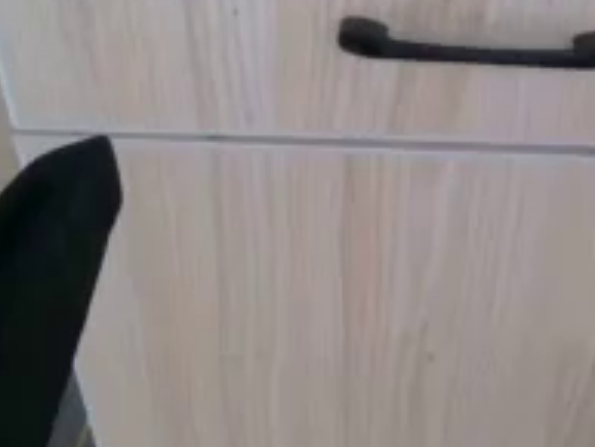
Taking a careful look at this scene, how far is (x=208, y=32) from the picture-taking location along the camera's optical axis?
48.0 centimetres

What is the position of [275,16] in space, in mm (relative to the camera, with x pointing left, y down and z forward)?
(7, -94, 472)

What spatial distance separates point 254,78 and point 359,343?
20.4 cm

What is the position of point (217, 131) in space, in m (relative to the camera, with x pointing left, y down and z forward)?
(0.037, -0.045, 0.520)

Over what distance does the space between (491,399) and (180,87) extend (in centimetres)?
30.2

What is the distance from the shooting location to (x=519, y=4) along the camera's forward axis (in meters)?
0.455

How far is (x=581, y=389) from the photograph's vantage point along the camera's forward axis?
64.6cm

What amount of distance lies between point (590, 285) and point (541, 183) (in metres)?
0.087

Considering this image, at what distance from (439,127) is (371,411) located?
9.46 inches

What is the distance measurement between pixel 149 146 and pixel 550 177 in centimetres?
20.7

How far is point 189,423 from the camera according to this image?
0.696m

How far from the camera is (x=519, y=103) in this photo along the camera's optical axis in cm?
49.3

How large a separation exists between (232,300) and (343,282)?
0.222 ft

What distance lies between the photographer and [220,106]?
51.0 cm

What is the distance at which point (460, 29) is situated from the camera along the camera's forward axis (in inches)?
18.38

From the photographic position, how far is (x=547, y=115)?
1.629 ft

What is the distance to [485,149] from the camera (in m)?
0.516

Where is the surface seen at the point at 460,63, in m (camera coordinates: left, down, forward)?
(-0.080, -0.076, 0.480)
